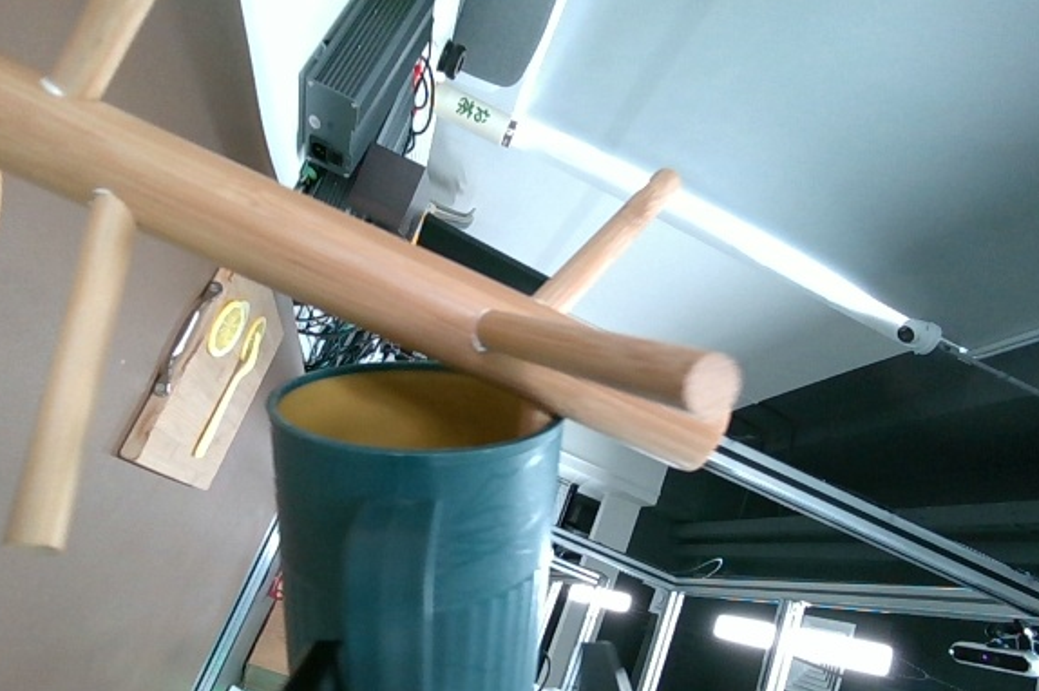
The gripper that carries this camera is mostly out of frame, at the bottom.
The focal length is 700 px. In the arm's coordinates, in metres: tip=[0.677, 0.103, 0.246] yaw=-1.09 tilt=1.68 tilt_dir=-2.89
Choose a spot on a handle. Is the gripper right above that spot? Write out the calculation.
Handle: at (384, 641)
Where the gripper would land: (333, 629)
Gap right in the picture: about 0.010 m
Gap up in the picture: about 0.010 m
Picture right, in the arm's axes = (cos(yaw), sin(yaw)) = (cos(-1.09), sin(-1.09)) = (0.462, -0.887)
Picture up, in the arm's axes = (-sin(yaw), cos(yaw)) = (0.887, 0.462)
Move = gap right * picture right + gap up * picture up = 0.010 * (0.462, -0.887) + 0.010 * (0.887, 0.462) = (0.013, -0.004) m
New position = tip + move = (0.677, 0.103) + (0.013, -0.004) = (0.690, 0.099) m
Length of the move = sqrt(0.013^2 + (-0.004)^2) = 0.014 m
Lined up (within 0.02 m)? 0.014 < 0.02, so yes
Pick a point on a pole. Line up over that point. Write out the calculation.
Pole: at (285, 207)
Where the gripper would land: (333, 629)
Gap right in the picture: about 0.077 m, ignoring height (the point only appears left of the landing spot because of the viewpoint)
Gap up in the picture: about -0.036 m, ignoring height (the point only appears above the landing spot because of the viewpoint)
Picture right, in the arm's axes = (cos(yaw), sin(yaw)) = (cos(-1.09), sin(-1.09)) = (0.462, -0.887)
Picture up, in the arm's axes = (-sin(yaw), cos(yaw)) = (0.887, 0.462)
Move = gap right * picture right + gap up * picture up = 0.077 * (0.462, -0.887) + (-0.036) * (0.887, 0.462) = (0.004, -0.085) m
New position = tip + move = (0.677, 0.103) + (0.004, -0.085) = (0.681, 0.018) m
Length of the move = sqrt(0.004^2 + (-0.085)^2) = 0.085 m
Lined up before moving (within 0.02 m)? 0.085 >= 0.02, so no
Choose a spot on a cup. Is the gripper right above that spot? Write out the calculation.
Cup: at (411, 567)
Where the gripper would land: (333, 629)
Gap right in the picture: about 0.025 m
Gap up in the picture: about 0.004 m
Picture right, in the arm's axes = (cos(yaw), sin(yaw)) = (cos(-1.09), sin(-1.09)) = (0.462, -0.887)
Picture up, in the arm's axes = (-sin(yaw), cos(yaw)) = (0.887, 0.462)
Move = gap right * picture right + gap up * picture up = 0.025 * (0.462, -0.887) + 0.004 * (0.887, 0.462) = (0.015, -0.020) m
New position = tip + move = (0.677, 0.103) + (0.015, -0.020) = (0.692, 0.083) m
Length of the move = sqrt(0.015^2 + (-0.020)^2) = 0.025 m
Lined up (within 0.02 m)? 0.025 >= 0.02, so no
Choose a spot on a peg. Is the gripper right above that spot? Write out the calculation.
Peg: at (601, 353)
Where the gripper would land: (333, 629)
Gap right in the picture: about 0.083 m
Gap up in the picture: about 0.001 m
Picture right, in the arm's axes = (cos(yaw), sin(yaw)) = (cos(-1.09), sin(-1.09)) = (0.462, -0.887)
Picture up, in the arm's axes = (-sin(yaw), cos(yaw)) = (0.887, 0.462)
Move = gap right * picture right + gap up * picture up = 0.083 * (0.462, -0.887) + 0.001 * (0.887, 0.462) = (0.039, -0.073) m
New position = tip + move = (0.677, 0.103) + (0.039, -0.073) = (0.716, 0.030) m
Length of the move = sqrt(0.039^2 + (-0.073)^2) = 0.083 m
Lined up (within 0.02 m)? 0.083 >= 0.02, so no
